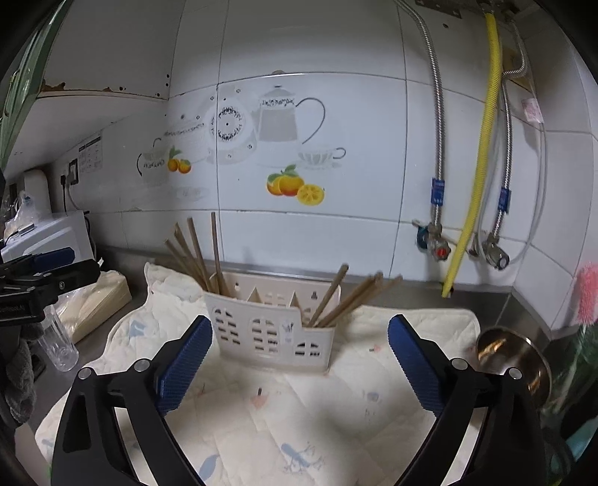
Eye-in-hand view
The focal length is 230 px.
**Question:** Need the farther of the point at (148, 184) and the point at (392, 80) from the camera. Use a full sentence.
**Answer:** Of the two, the point at (148, 184) and the point at (392, 80), the farther is the point at (148, 184).

**Question:** From the camera's point of view, is the perforated plastic caddy seen at (271, 331) or the point at (143, 154) farther away? Use a full sentence.
**Answer:** Out of the point at (143, 154) and the perforated plastic caddy seen at (271, 331), the one further from the camera is the point at (143, 154).

**Question:** farther from camera: the point at (141, 164) or the point at (316, 396)? Use a full sentence.
**Answer:** Between the point at (141, 164) and the point at (316, 396), the object deeper in the scene is the point at (141, 164).

**Question:** Please verify whether the lens is less than 60 cm from the point at (412, 158). Answer yes or no.
**Answer:** yes

**Question:** What's the z-distance of the point at (414, 197) from the camera (centimetres)? Use a full sentence.
**Answer:** In camera coordinates, the point at (414, 197) has a depth of 34.5 cm.

**Question:** From the point at (316, 396), how far is the perforated plastic caddy seen at (271, 331) (centimetres)? Use a full sentence.
**Answer:** Measured in 3D, the distance from the point at (316, 396) to the perforated plastic caddy seen at (271, 331) is 12.5 cm.

**Question:** Estimate, in the real 3D scene, the distance from the point at (141, 164) to the point at (143, 154). Use centimetres. Use a full sentence.
**Answer:** The segment joining the point at (141, 164) and the point at (143, 154) has a length of 2.4 cm.

**Question:** Determine the distance from the point at (414, 197) to the point at (412, 158). Use centimetres. Use a full sentence.
**Answer:** The Euclidean distance from the point at (414, 197) to the point at (412, 158) measures 6.7 cm.

